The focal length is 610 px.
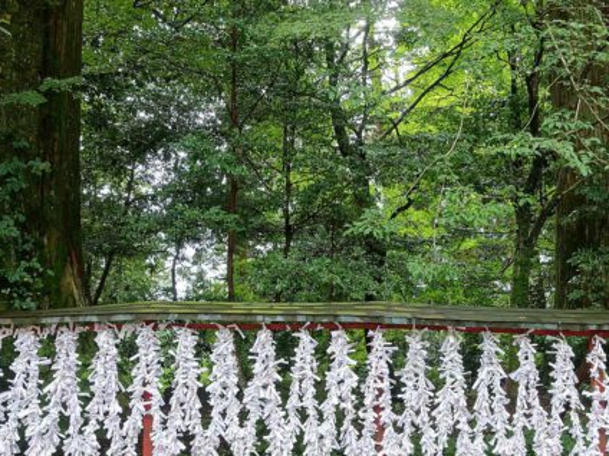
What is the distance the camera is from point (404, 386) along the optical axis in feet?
14.0

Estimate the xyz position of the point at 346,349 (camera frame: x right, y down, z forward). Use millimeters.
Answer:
(294, 826, 4206)

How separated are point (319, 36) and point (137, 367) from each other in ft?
12.3

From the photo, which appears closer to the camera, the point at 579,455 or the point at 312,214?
the point at 579,455

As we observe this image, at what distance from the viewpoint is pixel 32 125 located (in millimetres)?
6124

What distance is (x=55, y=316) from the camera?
4153 mm

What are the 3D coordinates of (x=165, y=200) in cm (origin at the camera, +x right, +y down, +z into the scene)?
(-168, -35, 760)

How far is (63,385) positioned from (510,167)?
5.70m

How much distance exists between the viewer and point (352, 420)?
433cm

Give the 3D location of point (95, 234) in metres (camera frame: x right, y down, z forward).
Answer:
(-2.59, 0.08, 7.83)

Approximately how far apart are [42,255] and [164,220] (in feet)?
4.99

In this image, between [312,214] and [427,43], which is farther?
[312,214]

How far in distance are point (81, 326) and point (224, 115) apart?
3.68 metres

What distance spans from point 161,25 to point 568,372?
19.2 ft

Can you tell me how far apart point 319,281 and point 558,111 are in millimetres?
2901

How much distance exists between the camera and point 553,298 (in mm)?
7083

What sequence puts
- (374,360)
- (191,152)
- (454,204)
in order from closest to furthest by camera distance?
1. (374,360)
2. (454,204)
3. (191,152)

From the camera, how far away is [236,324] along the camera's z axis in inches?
166

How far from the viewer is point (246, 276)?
23.4 ft

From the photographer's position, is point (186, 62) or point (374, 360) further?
point (186, 62)

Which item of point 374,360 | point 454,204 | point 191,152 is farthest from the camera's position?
point 191,152

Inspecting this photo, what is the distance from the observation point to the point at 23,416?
13.5 feet

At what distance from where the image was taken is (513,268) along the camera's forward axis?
25.3 ft
